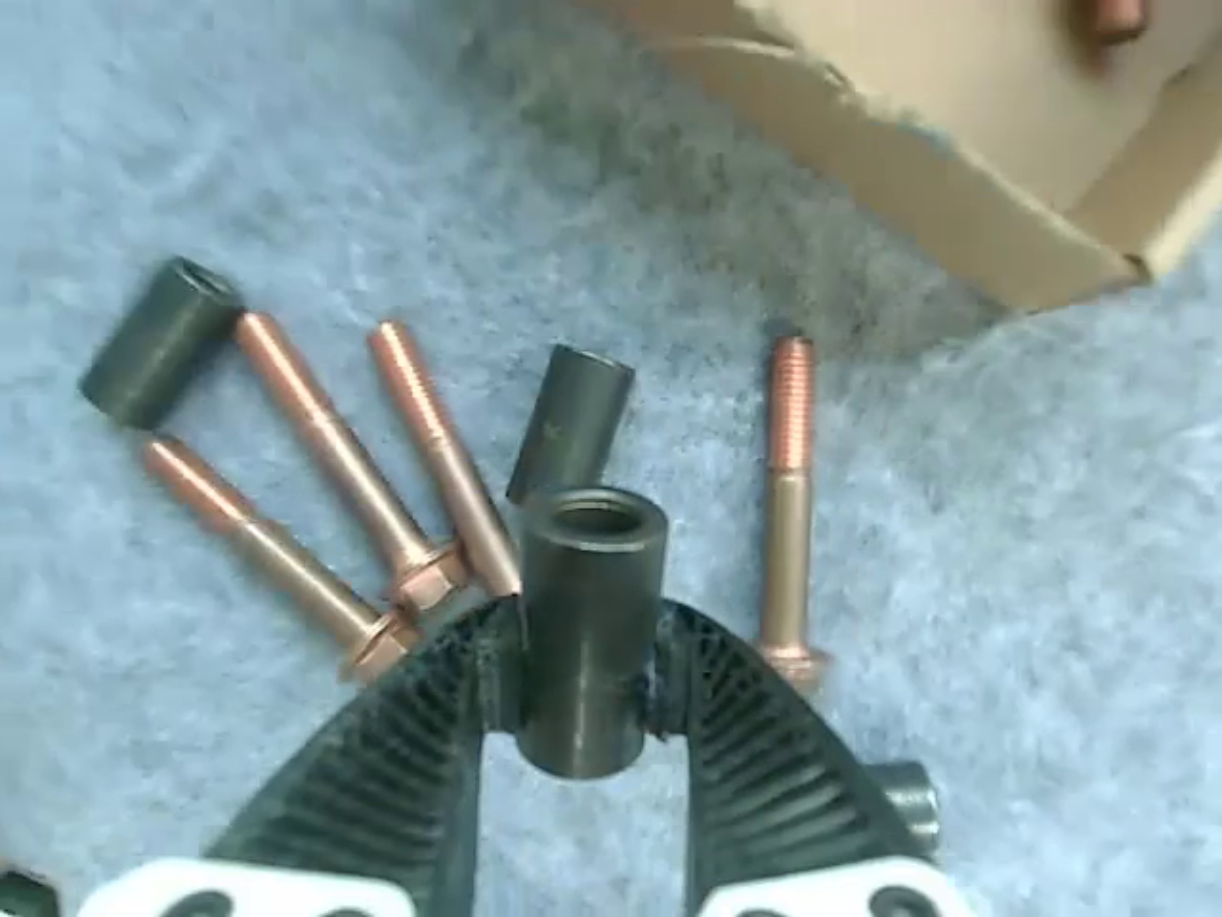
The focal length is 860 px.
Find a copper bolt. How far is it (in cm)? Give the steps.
Location: (426, 572)
Opposite edges: (272, 318), (440, 600)
Size in pixels = sqrt((440 - 272)**2 + (600 - 318)**2) = 328 px
Physical size ~ 7.2 cm
Distance from the camera = focal length * physical size / size in pixels = 860 * 7.2 / 328 = 18.9 cm
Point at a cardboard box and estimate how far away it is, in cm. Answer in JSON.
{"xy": [1054, 170], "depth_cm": 17.8}
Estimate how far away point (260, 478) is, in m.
0.195
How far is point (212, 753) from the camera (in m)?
0.198
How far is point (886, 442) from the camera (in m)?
0.184
